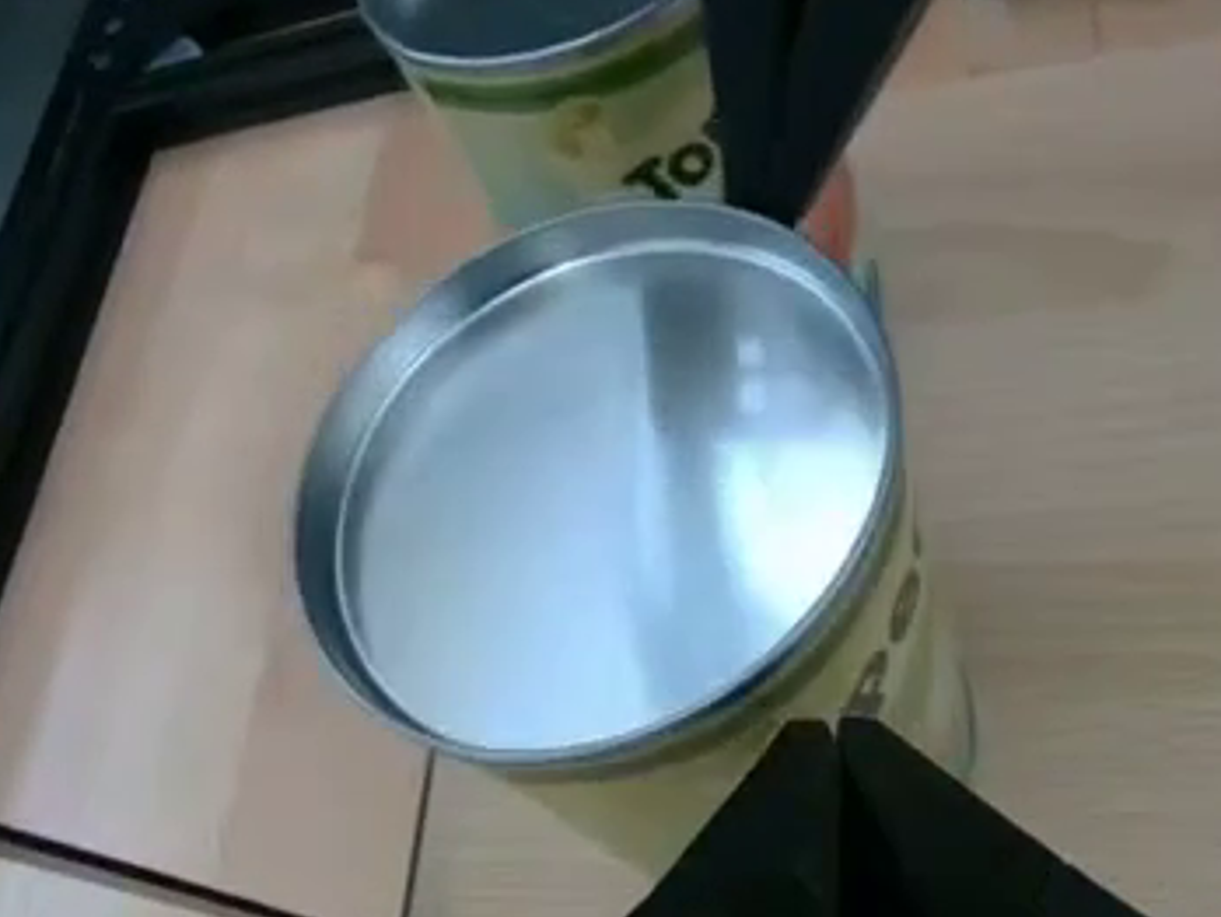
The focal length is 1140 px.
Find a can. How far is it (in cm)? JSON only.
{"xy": [613, 568], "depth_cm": 11.7}
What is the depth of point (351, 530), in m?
0.130
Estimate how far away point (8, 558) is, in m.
0.345
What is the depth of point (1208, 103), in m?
0.242
